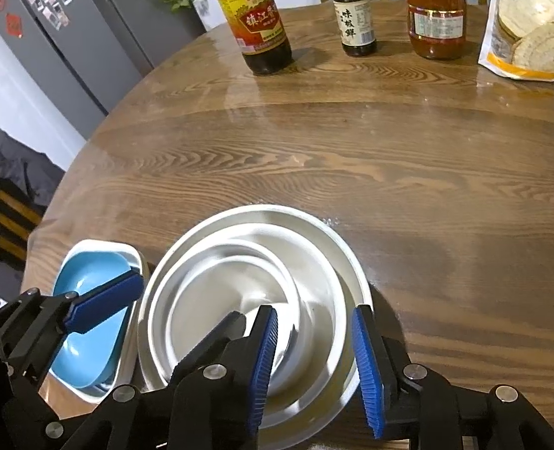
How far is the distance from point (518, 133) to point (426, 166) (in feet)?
0.361

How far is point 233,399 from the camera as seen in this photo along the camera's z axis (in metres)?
0.072

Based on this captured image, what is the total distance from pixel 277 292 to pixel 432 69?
306mm

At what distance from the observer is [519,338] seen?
14.4cm

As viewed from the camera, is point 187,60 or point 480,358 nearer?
point 480,358

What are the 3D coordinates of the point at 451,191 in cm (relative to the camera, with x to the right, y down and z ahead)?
(13.6, -2.8, 21.3)

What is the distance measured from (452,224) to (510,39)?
0.744ft

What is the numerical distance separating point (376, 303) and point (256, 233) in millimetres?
92

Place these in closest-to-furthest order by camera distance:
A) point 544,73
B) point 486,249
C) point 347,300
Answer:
point 347,300
point 486,249
point 544,73

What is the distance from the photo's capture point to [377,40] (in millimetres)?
355

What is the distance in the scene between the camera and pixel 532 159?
0.199 metres

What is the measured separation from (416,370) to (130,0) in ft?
4.591

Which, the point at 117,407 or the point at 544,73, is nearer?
the point at 117,407

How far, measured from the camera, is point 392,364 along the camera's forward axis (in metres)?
0.081

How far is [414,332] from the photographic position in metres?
0.174

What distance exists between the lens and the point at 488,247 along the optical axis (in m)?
0.182

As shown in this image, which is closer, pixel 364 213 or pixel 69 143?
pixel 364 213

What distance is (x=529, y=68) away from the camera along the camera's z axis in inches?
8.75

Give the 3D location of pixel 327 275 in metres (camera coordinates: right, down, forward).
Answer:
(0.025, 0.025, 0.152)

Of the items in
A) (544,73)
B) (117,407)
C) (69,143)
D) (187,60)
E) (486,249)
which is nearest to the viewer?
(117,407)

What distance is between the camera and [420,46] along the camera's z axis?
11.62 inches

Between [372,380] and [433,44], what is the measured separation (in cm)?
35.9

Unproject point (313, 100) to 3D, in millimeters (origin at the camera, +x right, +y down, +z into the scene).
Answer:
(37, -137, 319)
